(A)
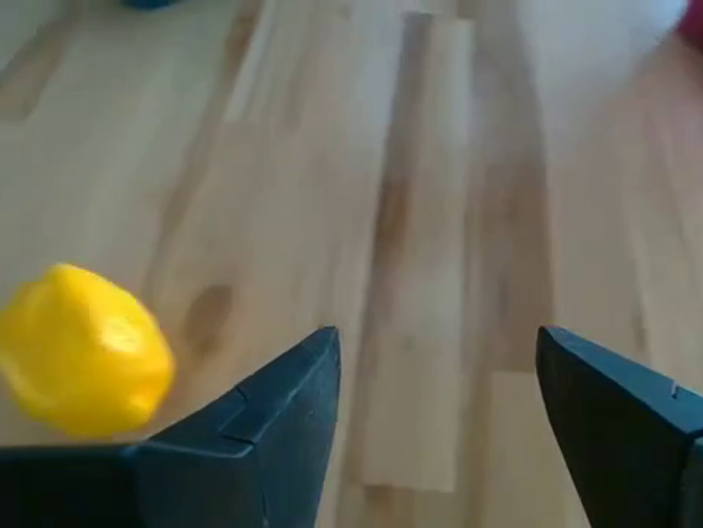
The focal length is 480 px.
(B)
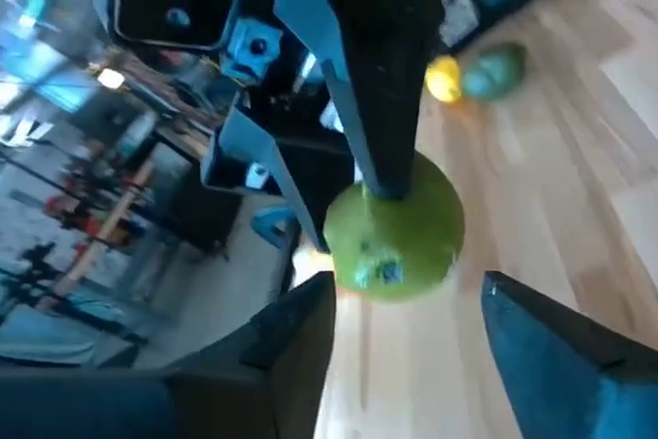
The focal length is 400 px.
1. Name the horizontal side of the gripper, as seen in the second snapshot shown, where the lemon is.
right
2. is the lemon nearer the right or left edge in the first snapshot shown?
left
